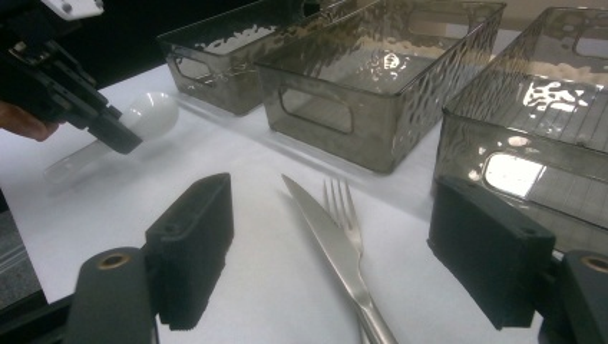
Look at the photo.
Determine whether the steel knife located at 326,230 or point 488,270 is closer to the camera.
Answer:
Point 488,270.
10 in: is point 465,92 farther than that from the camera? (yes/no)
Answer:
No.
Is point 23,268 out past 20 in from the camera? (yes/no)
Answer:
Yes.
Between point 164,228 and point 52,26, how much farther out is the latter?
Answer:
Approximately 6.5 in.
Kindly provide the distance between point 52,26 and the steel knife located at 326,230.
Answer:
Approximately 10.0 in.
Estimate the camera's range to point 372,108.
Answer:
Approximately 9.2 in.
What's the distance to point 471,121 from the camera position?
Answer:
Approximately 7.4 in.
